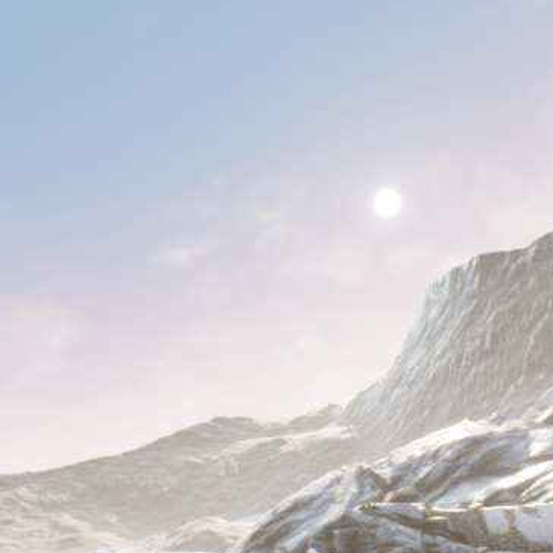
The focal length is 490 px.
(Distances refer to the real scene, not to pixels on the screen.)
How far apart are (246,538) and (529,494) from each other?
21.9 m

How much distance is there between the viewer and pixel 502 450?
36.5 meters

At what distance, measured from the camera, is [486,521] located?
2507cm

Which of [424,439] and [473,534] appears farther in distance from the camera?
[424,439]

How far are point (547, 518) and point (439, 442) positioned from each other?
17191mm

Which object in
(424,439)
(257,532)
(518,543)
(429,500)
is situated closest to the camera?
(518,543)

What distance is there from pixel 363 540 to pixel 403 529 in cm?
235

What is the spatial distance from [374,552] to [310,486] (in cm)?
1292

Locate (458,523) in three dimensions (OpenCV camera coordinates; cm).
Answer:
(1067, 1477, 2735)

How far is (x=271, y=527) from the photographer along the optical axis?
35.8 metres

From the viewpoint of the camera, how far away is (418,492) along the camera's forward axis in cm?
3426

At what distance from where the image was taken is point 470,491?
105ft

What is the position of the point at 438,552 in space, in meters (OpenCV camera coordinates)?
(8.85, 15.32, 25.19)

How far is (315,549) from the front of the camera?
93.2ft

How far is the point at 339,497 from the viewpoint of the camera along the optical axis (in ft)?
110

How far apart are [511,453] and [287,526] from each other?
17669mm

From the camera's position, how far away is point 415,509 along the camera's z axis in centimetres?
2833

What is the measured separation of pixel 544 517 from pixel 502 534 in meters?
2.77

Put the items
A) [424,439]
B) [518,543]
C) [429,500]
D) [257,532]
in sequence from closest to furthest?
[518,543]
[429,500]
[257,532]
[424,439]

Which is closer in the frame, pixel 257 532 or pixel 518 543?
pixel 518 543

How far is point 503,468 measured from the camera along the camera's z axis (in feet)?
113

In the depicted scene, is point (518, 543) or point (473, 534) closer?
point (518, 543)

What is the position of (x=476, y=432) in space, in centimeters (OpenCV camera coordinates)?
(1644, 1327, 3952)
